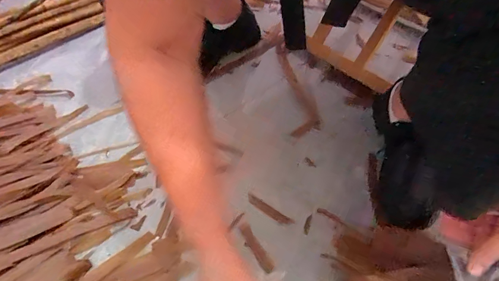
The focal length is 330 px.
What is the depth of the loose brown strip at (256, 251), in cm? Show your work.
Edges: (240, 224), (271, 272)
True size ≈ 9.1 cm
Size in pixels = √((271 - 240)² + (272 - 224)²) = 57 px
Depth = focal length × true size / size in pixels = 330 × 9.1 / 57 = 52.7 cm
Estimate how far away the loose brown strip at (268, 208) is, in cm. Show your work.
Edges: (247, 194), (292, 223)
True size ≈ 8.9 cm
Size in pixels = √((292 - 247)² + (223 - 194)²) = 54 px
Depth = focal length × true size / size in pixels = 330 × 8.9 / 54 = 54.4 cm
